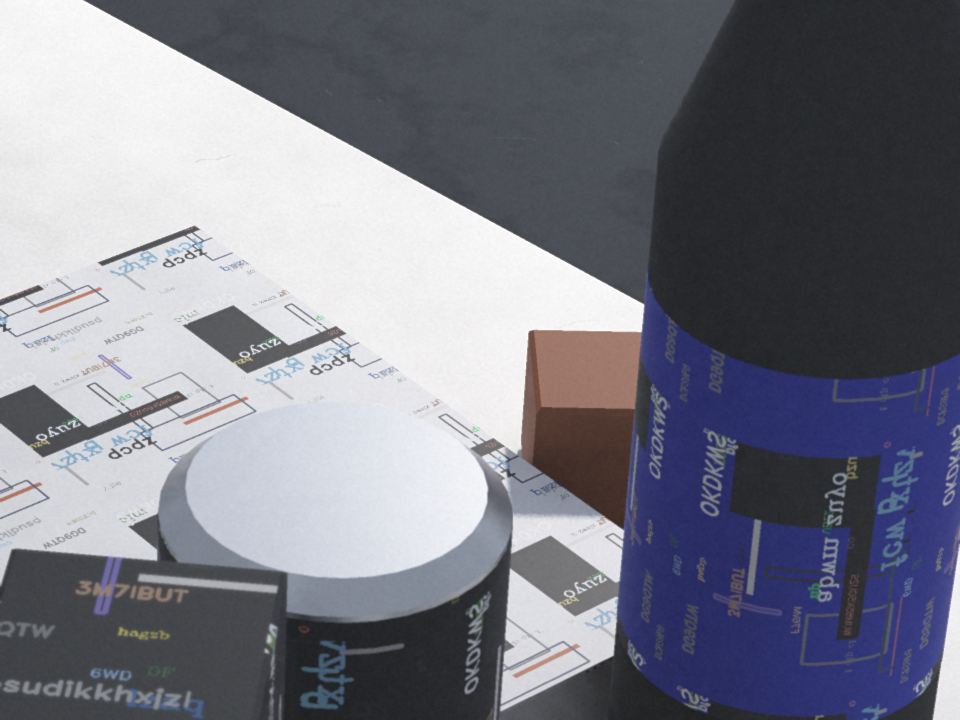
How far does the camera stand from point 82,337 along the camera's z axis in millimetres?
809

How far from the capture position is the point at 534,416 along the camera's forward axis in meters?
0.780

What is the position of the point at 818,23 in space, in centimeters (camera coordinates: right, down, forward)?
(5.4, -5.4, 61.5)

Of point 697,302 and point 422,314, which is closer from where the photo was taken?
point 697,302

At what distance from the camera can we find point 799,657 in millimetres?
668

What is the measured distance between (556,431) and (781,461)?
0.449 ft

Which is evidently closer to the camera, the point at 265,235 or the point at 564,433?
the point at 564,433

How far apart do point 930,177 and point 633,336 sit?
0.183 m

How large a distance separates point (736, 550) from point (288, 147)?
28.5cm

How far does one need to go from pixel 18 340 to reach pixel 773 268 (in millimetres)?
232

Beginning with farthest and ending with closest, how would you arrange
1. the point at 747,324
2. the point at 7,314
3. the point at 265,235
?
the point at 265,235, the point at 7,314, the point at 747,324

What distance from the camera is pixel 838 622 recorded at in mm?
665

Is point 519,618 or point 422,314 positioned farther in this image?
point 422,314

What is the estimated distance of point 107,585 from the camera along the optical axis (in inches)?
18.52

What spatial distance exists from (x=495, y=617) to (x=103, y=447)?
0.221 meters

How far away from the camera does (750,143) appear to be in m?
0.625

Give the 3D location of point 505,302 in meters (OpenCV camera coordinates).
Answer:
(0.006, -0.013, 0.864)

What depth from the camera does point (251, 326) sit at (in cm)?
81.6

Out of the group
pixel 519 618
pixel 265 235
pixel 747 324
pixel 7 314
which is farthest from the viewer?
pixel 265 235

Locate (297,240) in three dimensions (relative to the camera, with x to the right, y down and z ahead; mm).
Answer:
(-42, -27, 881)

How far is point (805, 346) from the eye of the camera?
0.633 m

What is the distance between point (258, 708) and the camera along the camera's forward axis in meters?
0.453

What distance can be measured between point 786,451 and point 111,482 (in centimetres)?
17.5
